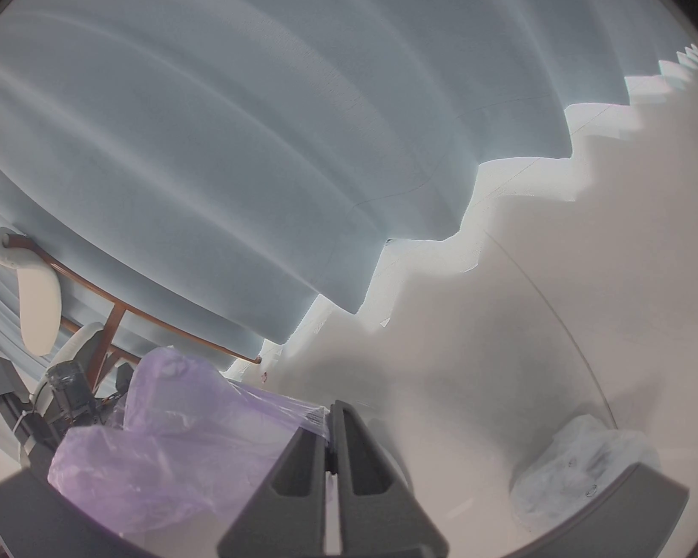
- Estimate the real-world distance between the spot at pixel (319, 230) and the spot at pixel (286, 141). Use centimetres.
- Best guess: 12.7 cm.
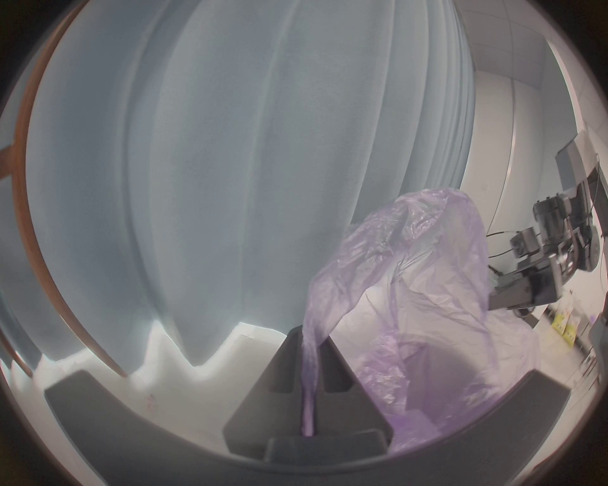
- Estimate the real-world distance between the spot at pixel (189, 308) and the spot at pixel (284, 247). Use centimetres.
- Best guess: 15.9 cm.
